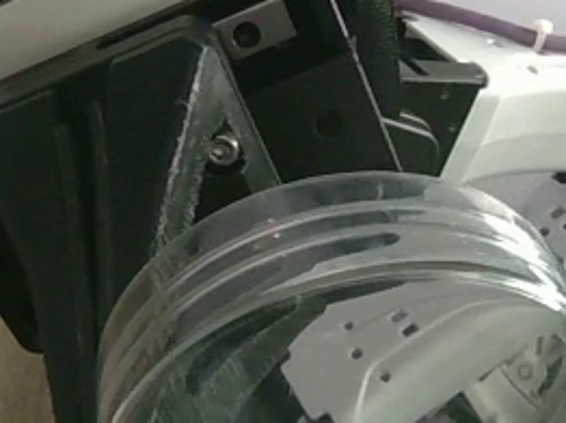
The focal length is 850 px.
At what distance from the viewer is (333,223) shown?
0.10 meters

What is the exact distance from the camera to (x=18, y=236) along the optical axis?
14.2 centimetres

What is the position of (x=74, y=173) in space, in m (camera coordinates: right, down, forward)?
(-0.037, -0.007, 0.149)

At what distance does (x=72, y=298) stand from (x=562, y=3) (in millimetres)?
695

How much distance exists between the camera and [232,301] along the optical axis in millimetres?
93

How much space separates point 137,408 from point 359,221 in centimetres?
3.3

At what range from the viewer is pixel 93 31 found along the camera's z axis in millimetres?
184

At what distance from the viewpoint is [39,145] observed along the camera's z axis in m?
0.15

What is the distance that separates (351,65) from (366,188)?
0.09 meters

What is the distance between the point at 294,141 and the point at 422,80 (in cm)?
10.8

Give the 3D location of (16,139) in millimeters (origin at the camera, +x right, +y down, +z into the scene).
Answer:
(-50, -13, 156)

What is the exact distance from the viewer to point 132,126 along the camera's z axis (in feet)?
0.48

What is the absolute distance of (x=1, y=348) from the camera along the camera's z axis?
0.58m

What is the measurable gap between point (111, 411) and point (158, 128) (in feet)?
0.20

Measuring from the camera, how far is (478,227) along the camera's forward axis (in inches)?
3.84

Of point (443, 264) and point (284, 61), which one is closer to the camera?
point (443, 264)

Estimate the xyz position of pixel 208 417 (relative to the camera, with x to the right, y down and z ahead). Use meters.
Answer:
(-0.010, 0.026, 0.112)

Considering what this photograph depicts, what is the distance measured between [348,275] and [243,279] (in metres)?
0.01

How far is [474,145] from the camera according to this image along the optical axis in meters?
0.33
